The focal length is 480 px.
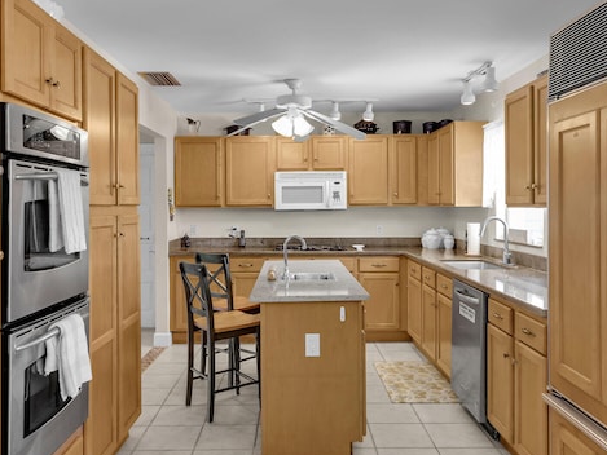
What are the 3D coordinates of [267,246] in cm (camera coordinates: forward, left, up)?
(575, 44, -22)

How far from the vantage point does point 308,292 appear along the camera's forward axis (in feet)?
9.00

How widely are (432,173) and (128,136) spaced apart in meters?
3.42

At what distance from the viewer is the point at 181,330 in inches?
199

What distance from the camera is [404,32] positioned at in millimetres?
3144

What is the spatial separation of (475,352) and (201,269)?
1.83 m

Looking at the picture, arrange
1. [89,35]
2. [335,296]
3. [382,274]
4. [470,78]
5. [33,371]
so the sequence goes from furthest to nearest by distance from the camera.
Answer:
[382,274] > [470,78] > [89,35] > [335,296] > [33,371]

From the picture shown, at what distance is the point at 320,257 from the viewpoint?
16.8 ft

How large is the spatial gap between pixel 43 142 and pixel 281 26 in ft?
5.82

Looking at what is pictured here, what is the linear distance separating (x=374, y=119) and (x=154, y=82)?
263 centimetres

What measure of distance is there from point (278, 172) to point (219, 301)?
181 centimetres

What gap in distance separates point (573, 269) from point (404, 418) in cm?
190

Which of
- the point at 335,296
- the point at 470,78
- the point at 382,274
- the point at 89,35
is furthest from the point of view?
the point at 382,274

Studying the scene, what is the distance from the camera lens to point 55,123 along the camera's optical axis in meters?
1.85

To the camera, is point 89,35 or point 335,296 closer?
point 335,296

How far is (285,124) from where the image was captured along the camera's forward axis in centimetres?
385

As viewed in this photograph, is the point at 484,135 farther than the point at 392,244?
No

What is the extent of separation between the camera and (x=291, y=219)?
227 inches

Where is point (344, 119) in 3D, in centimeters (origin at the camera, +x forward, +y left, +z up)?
(569, -49, 129)

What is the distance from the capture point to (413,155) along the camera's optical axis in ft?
17.8

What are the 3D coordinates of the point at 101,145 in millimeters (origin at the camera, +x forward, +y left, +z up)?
(2392, 1020, 416)

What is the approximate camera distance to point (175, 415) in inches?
130
